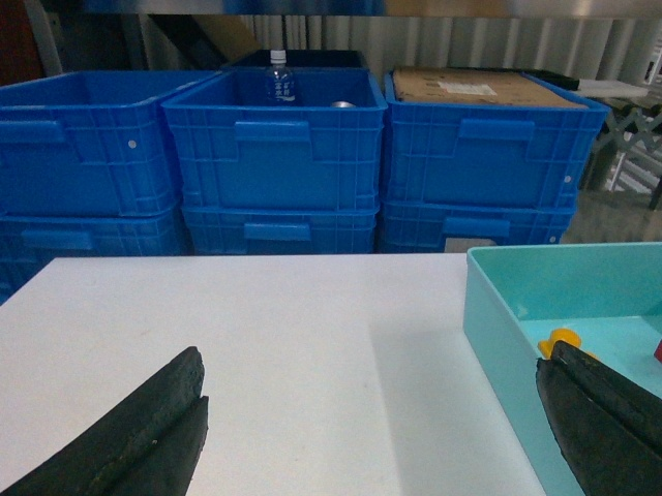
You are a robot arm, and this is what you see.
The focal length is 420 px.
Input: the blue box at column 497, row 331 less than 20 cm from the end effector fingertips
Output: No
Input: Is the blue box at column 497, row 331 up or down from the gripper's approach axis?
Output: Down
